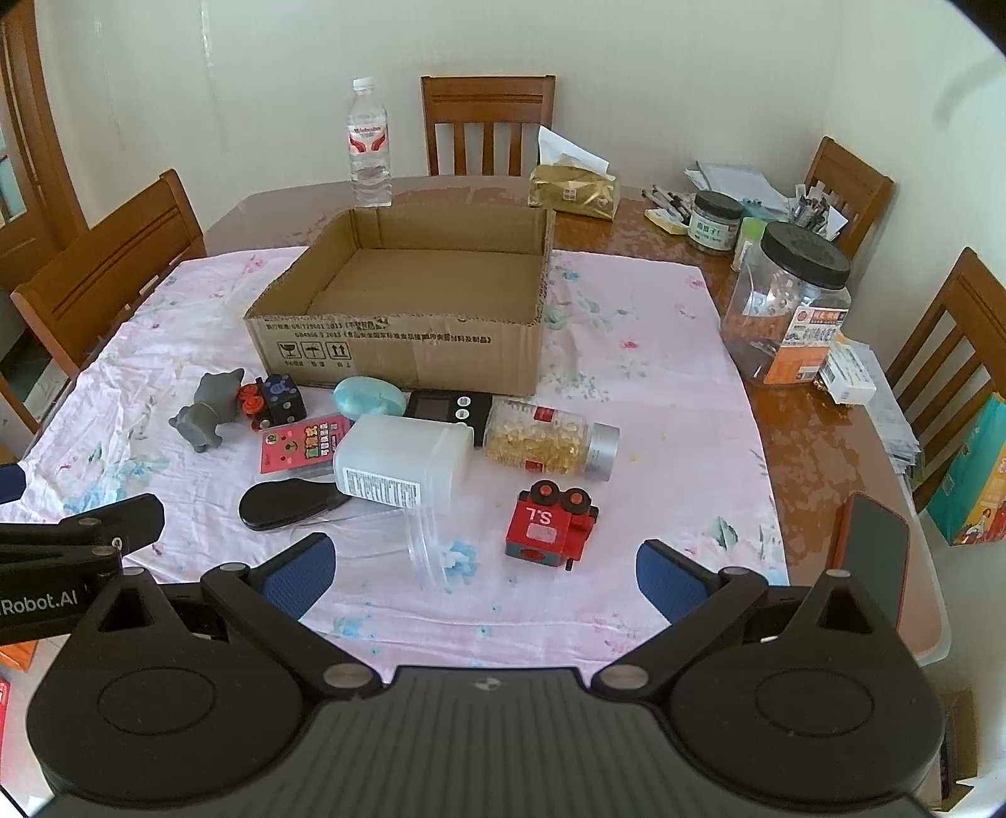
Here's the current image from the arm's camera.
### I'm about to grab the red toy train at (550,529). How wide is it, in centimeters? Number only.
5.0

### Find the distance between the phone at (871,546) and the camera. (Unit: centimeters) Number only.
27.5

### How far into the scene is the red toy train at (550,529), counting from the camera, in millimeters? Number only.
284

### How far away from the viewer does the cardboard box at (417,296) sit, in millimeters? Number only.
477

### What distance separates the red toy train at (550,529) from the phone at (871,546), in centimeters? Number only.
27.2

